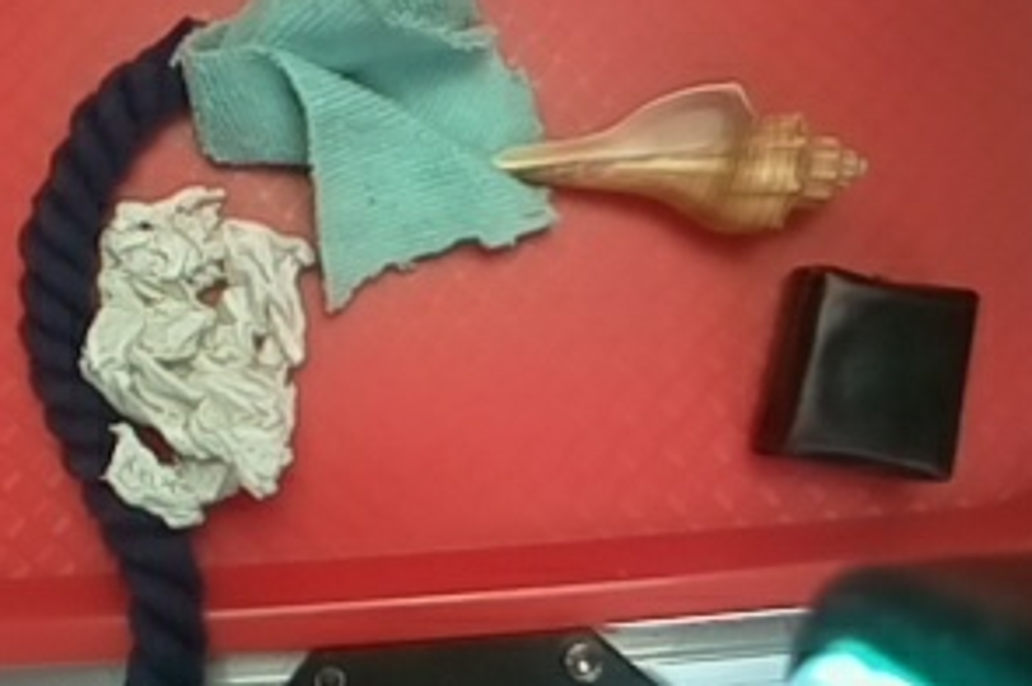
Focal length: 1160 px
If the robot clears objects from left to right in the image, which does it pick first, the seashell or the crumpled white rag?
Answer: the crumpled white rag
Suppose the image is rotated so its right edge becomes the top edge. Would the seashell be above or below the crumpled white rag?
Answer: above
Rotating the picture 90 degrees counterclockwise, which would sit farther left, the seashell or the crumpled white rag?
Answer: the seashell
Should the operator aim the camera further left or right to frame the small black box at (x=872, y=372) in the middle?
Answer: right
